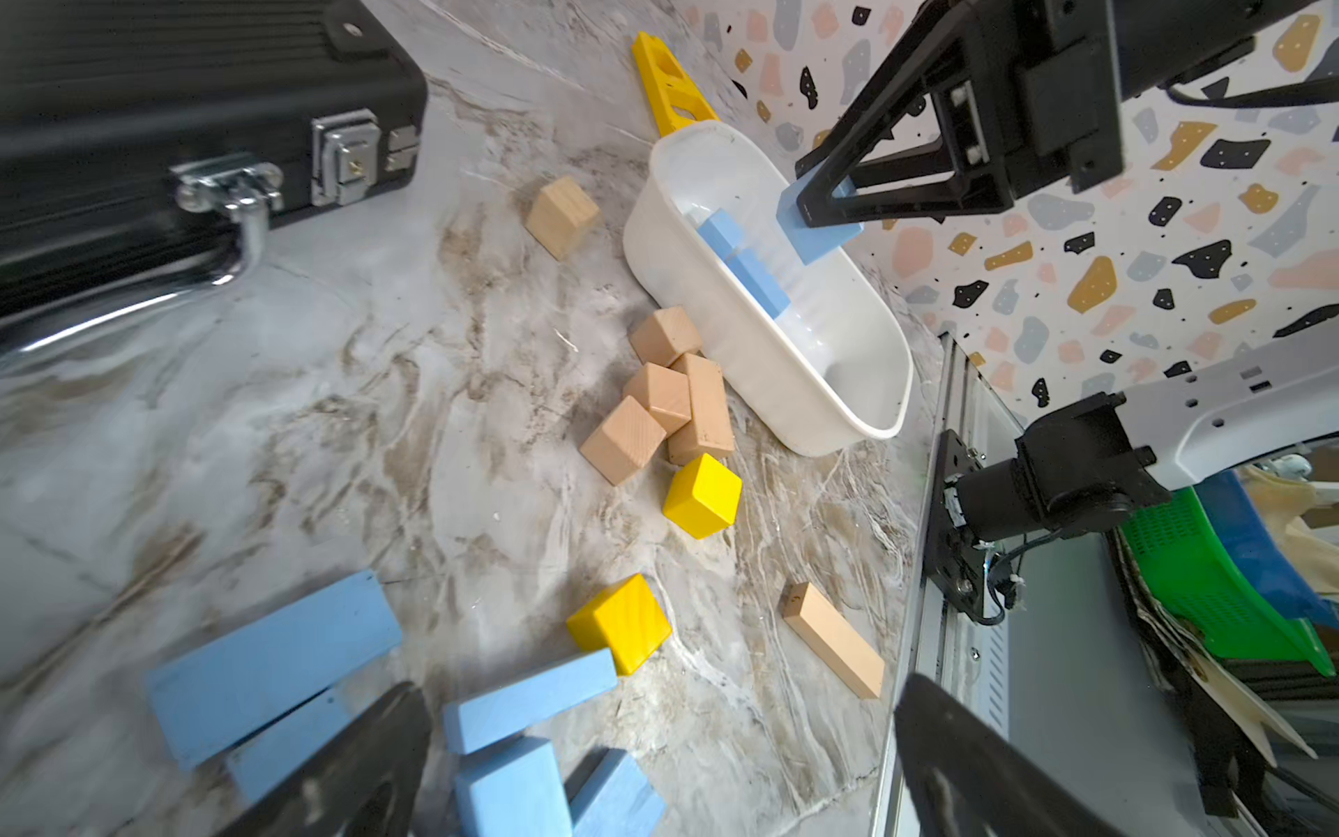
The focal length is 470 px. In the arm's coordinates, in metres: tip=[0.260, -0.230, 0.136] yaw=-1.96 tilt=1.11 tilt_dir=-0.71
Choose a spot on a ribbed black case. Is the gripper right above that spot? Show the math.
Ribbed black case: at (141, 88)
Where the gripper would land: (513, 720)
Error right in the image: about -0.155 m
Error up in the image: about 0.156 m
Image right, in the arm's axes = (cos(yaw), sin(yaw)) = (cos(-1.96), sin(-1.96)) = (-0.379, -0.925)
Image up, in the arm's axes = (-sin(yaw), cos(yaw)) = (0.925, -0.379)
Move = error right * image right + error up * image up = -0.155 * (-0.379, -0.925) + 0.156 * (0.925, -0.379) = (0.203, 0.084) m
New position = tip + move = (0.260, -0.230) + (0.203, 0.084) = (0.463, -0.146) m
Length of the move = sqrt(0.203^2 + 0.084^2) = 0.220 m
Lined up (within 0.02 m)? 0.220 >= 0.02, so no
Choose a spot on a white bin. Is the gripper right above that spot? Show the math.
White bin: at (713, 172)
Where the gripper would land: (513, 720)
Error right in the image: about 0.099 m
Error up in the image: about 0.365 m
Image right, in the arm's axes = (cos(yaw), sin(yaw)) = (cos(-1.96), sin(-1.96)) = (-0.379, -0.925)
Image up, in the arm's axes = (-sin(yaw), cos(yaw)) = (0.925, -0.379)
Move = error right * image right + error up * image up = 0.099 * (-0.379, -0.925) + 0.365 * (0.925, -0.379) = (0.300, -0.230) m
New position = tip + move = (0.260, -0.230) + (0.300, -0.230) = (0.560, -0.460) m
Length of the move = sqrt(0.300^2 + (-0.230)^2) = 0.378 m
Lined up (within 0.02 m)? 0.378 >= 0.02, so no
